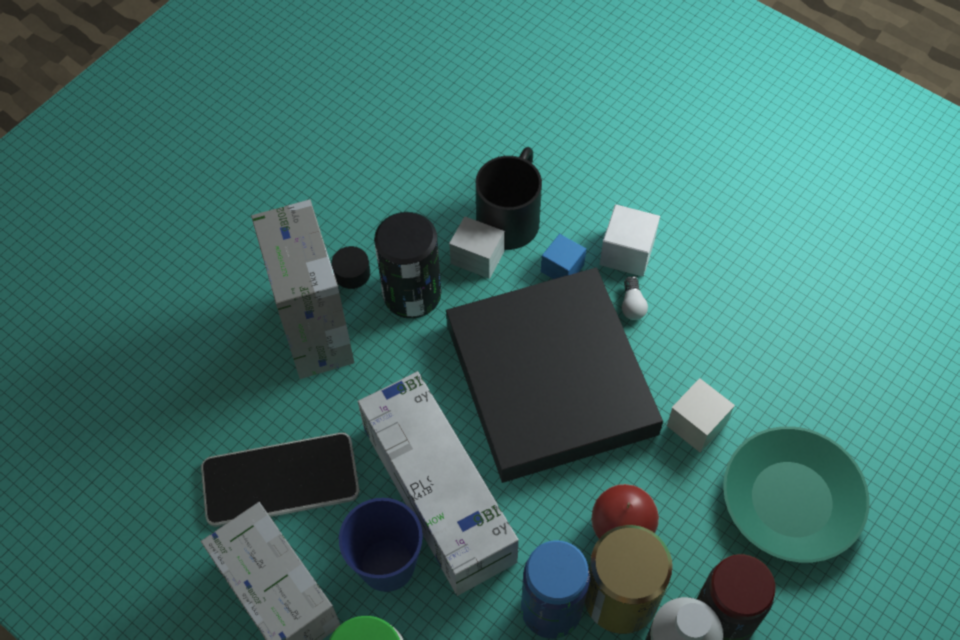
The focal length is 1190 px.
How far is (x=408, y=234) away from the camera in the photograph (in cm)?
124.0

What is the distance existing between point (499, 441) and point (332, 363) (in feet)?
0.684

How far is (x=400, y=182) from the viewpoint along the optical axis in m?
1.423

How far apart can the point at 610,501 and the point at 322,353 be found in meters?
0.343

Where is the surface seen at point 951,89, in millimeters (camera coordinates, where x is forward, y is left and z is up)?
(2392, -950, 464)

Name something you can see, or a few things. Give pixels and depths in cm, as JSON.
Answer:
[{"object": "block", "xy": [477, 247], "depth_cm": 132.5}, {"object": "bottle", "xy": [685, 622], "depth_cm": 102.7}]

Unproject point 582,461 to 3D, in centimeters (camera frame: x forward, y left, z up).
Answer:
(124.4, -10.7, -14.8)

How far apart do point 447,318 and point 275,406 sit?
209 mm

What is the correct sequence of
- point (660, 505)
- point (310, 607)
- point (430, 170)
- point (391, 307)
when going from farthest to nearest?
point (430, 170)
point (391, 307)
point (660, 505)
point (310, 607)

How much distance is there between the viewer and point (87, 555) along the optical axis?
1.199 metres

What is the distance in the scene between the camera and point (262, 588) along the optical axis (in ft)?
3.638

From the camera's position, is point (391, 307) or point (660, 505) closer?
point (660, 505)

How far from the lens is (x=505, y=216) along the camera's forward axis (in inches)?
51.78

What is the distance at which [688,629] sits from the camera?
1.024m

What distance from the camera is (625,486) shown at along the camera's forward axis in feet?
3.854

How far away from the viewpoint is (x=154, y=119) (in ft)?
4.837

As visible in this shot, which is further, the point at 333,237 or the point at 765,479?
the point at 333,237

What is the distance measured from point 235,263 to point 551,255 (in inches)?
14.34
